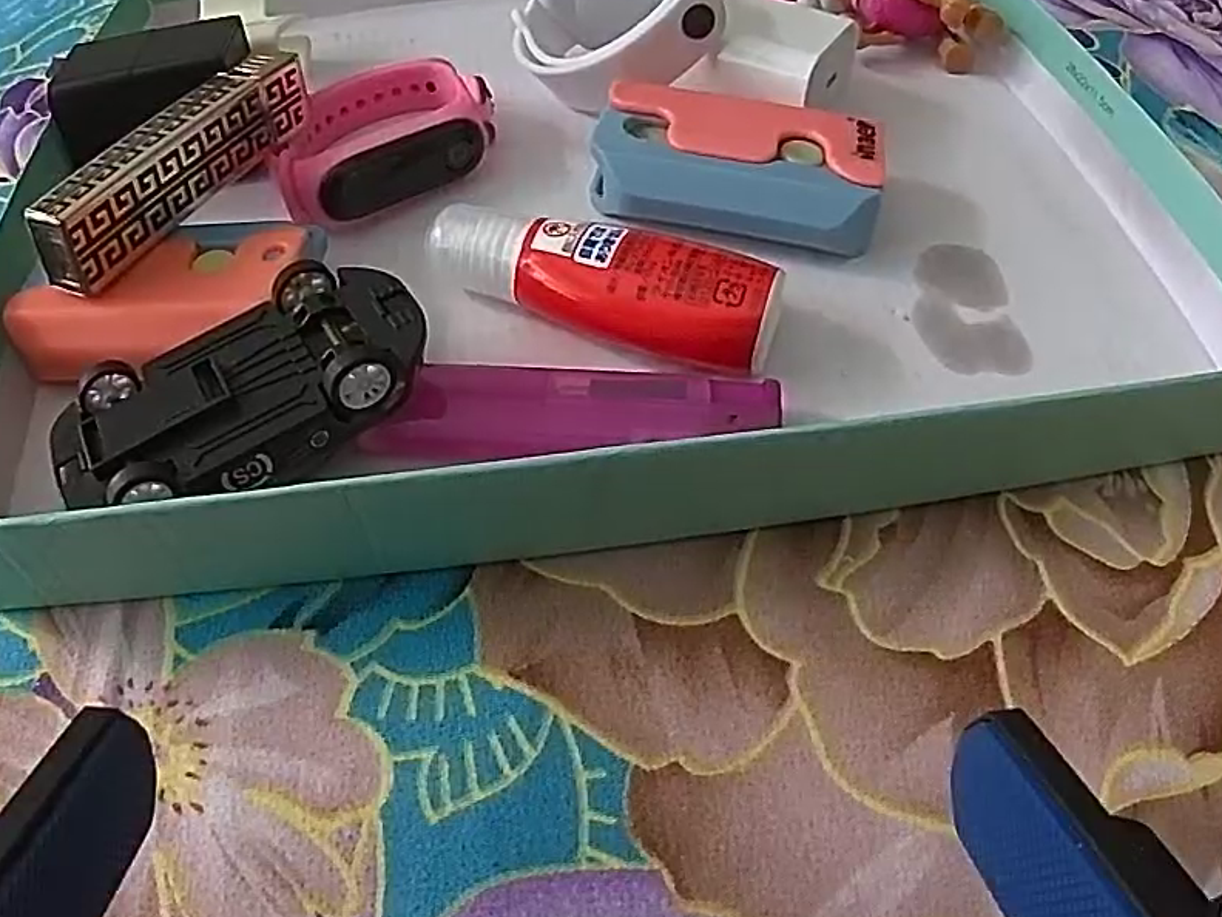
- In comparison with the glue bottle, is the orange case located at (x=151, y=307) positioned left or right in the photo?
- Left
- To get to the black box located at (x=144, y=76) in this view, which way must the glue bottle slide, left or right?
- Left
- What is the camera-frame offset (left/right, up/down, forward/back) of the toy car located at (x=239, y=385) relative to the glue bottle located at (x=630, y=284)? Report lengths in cm. No need to be exact.
- Left: 7 cm, down: 2 cm, back: 2 cm
- When the purple bar is moved to the harmonica, does it go right or left in the photo?
- Left
- In the photo, compared with the purple bar, is the harmonica down or up?
- Up
- In this photo, which way must the orange case located at (x=151, y=307) travel vertically to reach the black box located at (x=144, y=76): up or down?
- Up
